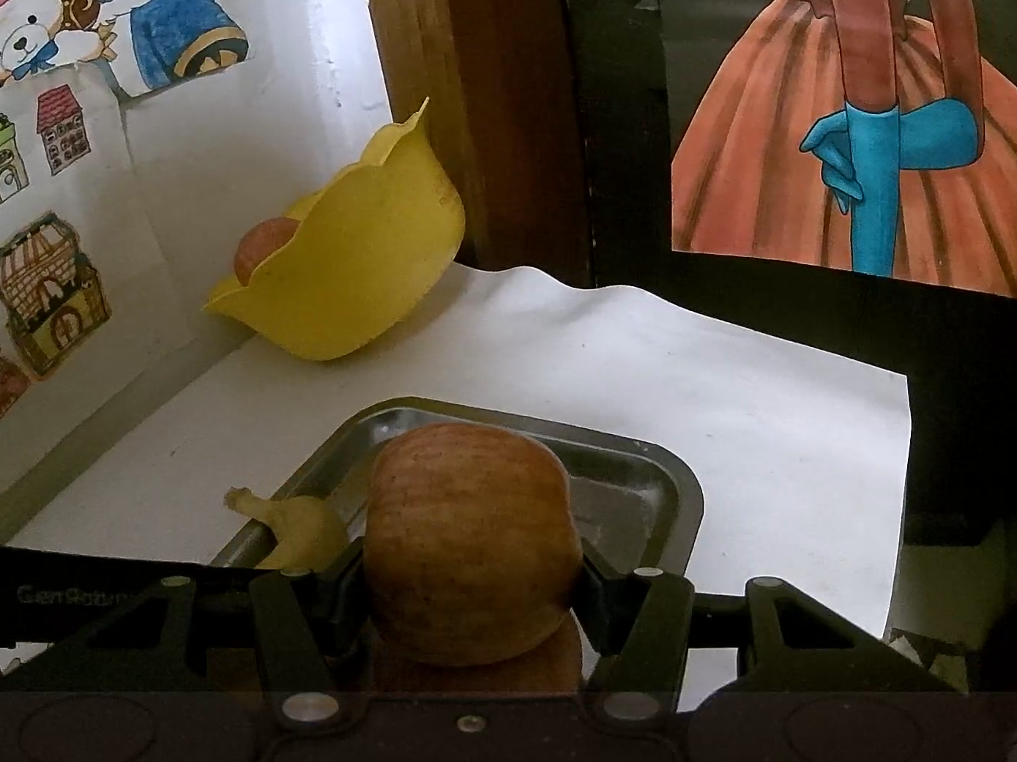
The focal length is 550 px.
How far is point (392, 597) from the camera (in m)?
0.107
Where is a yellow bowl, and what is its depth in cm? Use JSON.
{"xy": [374, 241], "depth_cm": 29.9}
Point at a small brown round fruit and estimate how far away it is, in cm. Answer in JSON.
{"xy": [471, 542], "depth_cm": 10.5}
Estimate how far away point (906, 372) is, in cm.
59.8
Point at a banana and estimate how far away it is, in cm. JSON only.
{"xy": [309, 532], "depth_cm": 23.5}
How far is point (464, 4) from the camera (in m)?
0.360
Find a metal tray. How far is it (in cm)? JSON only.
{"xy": [638, 502], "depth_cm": 24.3}
